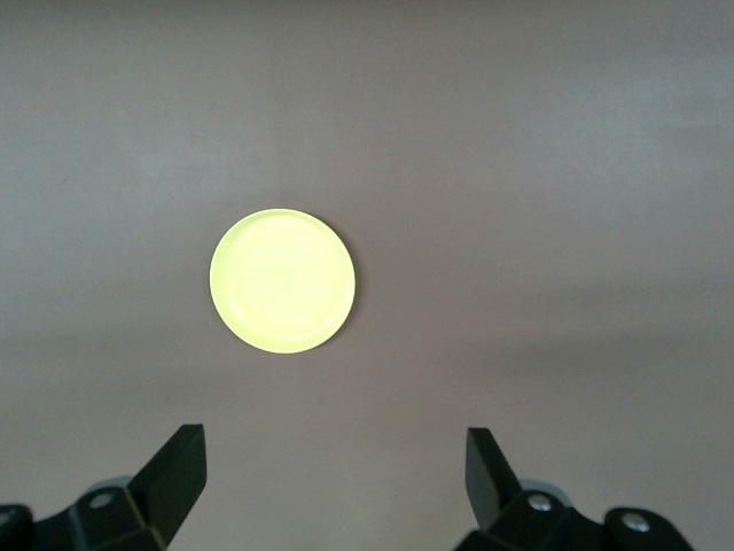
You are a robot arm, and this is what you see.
Input: Is the yellow plate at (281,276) further left than the gripper is?
Output: Yes.
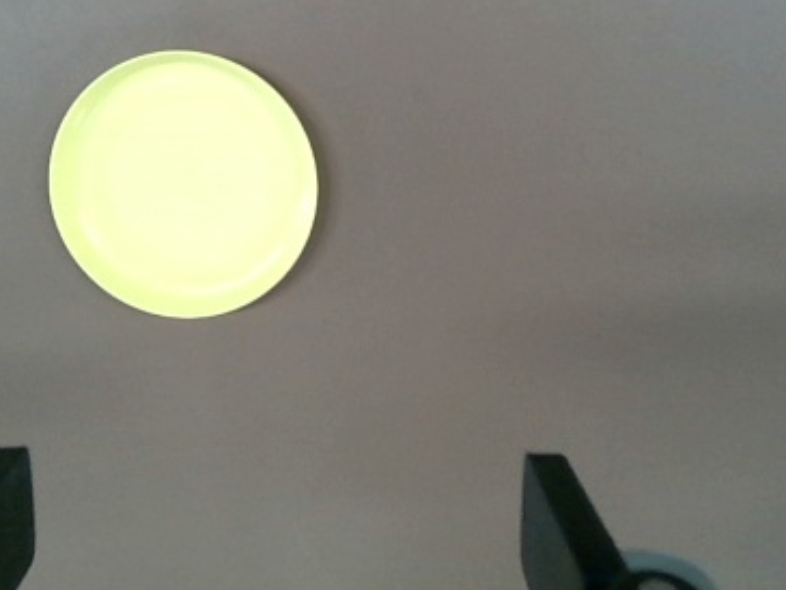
Input: Is the yellow plate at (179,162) further left than the gripper is?
Output: Yes.
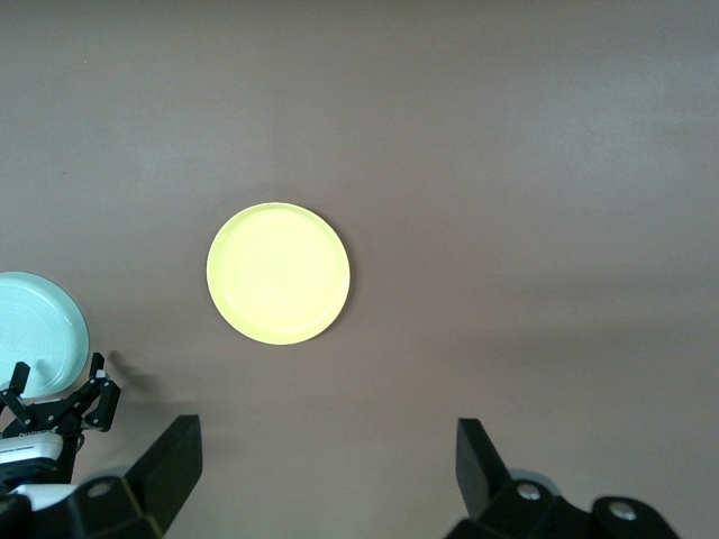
Input: Is the yellow plate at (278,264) further left than the gripper is?
Output: Yes.
